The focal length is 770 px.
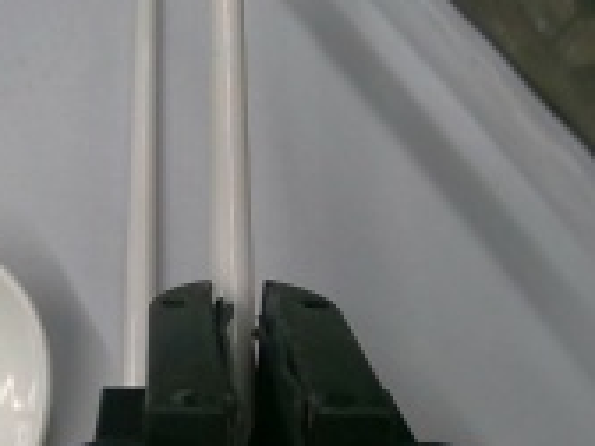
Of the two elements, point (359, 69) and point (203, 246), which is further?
point (359, 69)

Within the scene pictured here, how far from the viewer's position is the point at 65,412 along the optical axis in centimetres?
14.6

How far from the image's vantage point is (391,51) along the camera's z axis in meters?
0.186

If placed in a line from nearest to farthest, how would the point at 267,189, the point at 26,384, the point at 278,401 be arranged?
1. the point at 278,401
2. the point at 26,384
3. the point at 267,189

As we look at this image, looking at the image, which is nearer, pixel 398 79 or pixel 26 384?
pixel 26 384

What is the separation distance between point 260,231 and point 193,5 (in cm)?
6.2

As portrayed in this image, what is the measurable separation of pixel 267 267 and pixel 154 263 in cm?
2.4

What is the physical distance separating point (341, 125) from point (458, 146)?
25 mm

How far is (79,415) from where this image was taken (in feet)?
0.481

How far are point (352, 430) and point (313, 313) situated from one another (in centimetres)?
2.1

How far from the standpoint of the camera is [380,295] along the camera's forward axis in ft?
0.528

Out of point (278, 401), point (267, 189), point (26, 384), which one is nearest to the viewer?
point (278, 401)

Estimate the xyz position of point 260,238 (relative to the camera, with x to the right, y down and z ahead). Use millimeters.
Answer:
(-8, 3, 164)

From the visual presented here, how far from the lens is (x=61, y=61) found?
180 mm

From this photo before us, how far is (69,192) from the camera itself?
0.166 metres

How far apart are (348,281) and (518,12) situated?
0.066m

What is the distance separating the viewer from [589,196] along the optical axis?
173 millimetres

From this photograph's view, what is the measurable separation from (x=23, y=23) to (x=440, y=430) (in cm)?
13.4

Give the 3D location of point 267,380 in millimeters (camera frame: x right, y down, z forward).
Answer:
(-3, 18, 86)

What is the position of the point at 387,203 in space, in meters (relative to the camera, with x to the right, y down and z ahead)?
(0.018, -0.004, 0.169)

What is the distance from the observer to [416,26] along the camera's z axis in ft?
0.619

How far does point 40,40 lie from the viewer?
0.182 meters
